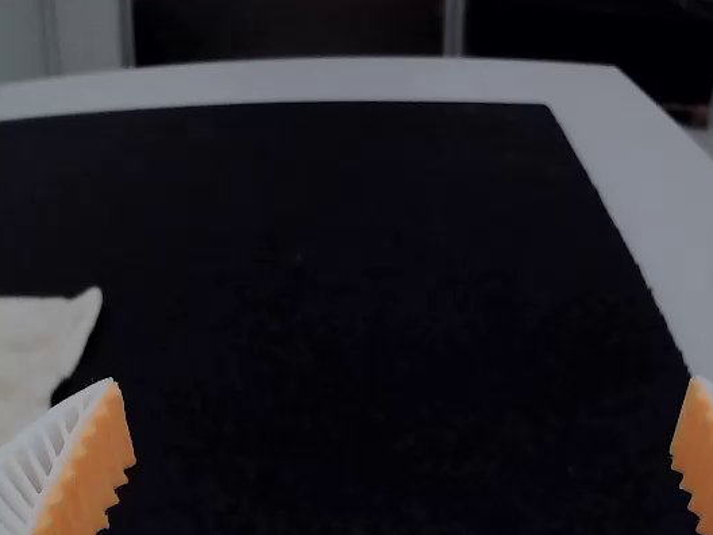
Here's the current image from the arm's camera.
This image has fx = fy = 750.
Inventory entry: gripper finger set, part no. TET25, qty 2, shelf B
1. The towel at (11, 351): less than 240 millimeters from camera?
No.
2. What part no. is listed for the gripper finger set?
TET25
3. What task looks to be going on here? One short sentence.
The gripper is open over a table, but the exact task isn't clear from this frame.
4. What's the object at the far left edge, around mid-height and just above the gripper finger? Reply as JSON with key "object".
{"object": "off-white cloth-like item"}
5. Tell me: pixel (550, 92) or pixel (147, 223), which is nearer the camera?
Pixel (147, 223).
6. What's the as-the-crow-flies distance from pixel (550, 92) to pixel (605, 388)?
628 millimeters.
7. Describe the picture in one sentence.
A dim wrist-camera view of a black surface with a pale border, with an off-white cloth-like item at the left and orange-and-white gripper fingers at both lower edges.
